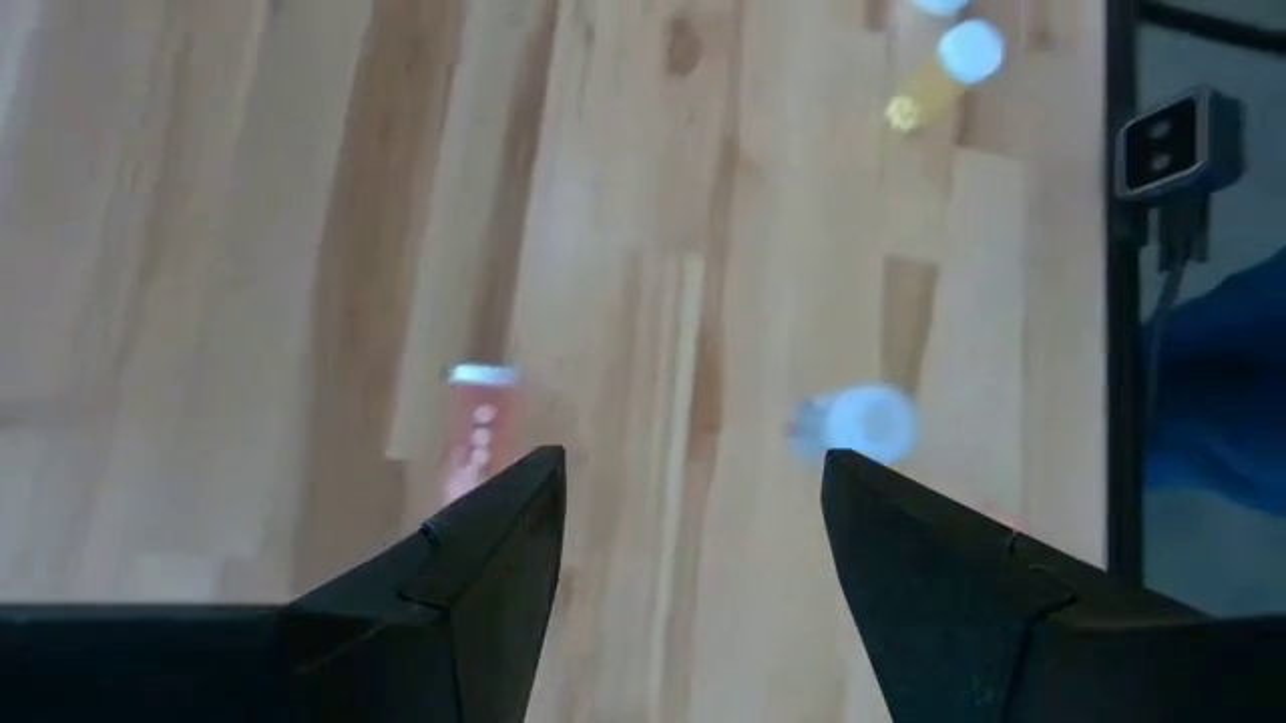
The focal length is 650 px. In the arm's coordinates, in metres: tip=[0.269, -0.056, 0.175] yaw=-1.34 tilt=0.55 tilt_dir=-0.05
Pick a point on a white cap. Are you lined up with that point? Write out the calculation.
White cap: at (873, 424)
Going straight down, the gripper lands at: (600, 481)
Error right in the picture ≈ 0.101 m
Error up in the picture ≈ 0.023 m
Picture right, in the arm's axes = (cos(yaw), sin(yaw)) = (cos(-1.34), sin(-1.34)) = (0.229, -0.973)
Picture up, in the arm's axes = (-sin(yaw), cos(yaw)) = (0.973, 0.229)
Move = error right · picture right + error up · picture up = 0.101 · (0.229, -0.973) + 0.023 · (0.973, 0.229) = (0.046, -0.093) m
New position = tip + move = (0.269, -0.056) + (0.046, -0.093) = (0.315, -0.149) m
Distance to move = √(0.046² + (-0.093)²) = 0.104 m
Lined up (within 0.02 m)? 0.104 ≥ 0.02, so no
